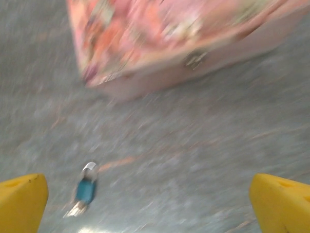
Question: In 3D, how far are the fingertips from the key at (76, 208)? Measure in cm.
Answer: 23.1

